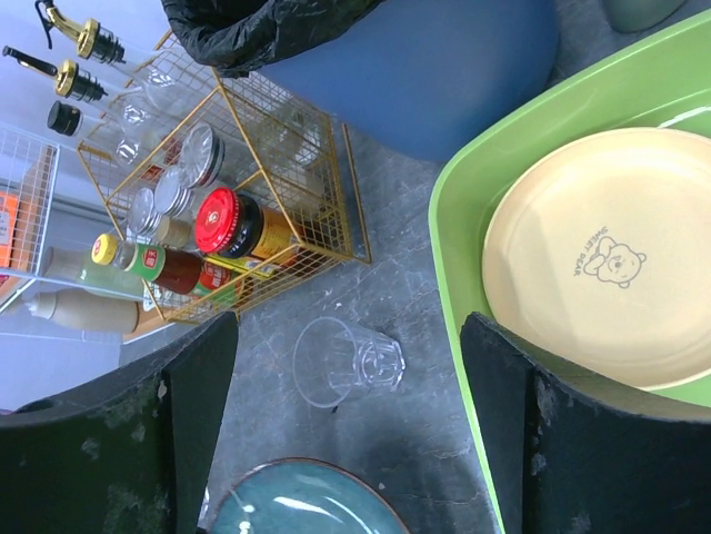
[INFO] more distant of the point at (523, 458) / the point at (499, 47): the point at (499, 47)
[INFO] distance from camera to the point at (466, 512): 15.1 in
[INFO] the point at (294, 52) camera depth: 9.7 in
[INFO] the point at (282, 23) distance from lens: 8.9 in
[INFO] the point at (507, 162) distance from viewpoint: 14.8 in
[INFO] 3D distance between the point at (507, 162) and the point at (294, 52): 8.4 in
[INFO] straight-line distance the point at (282, 23) to the point at (466, 512): 15.8 in
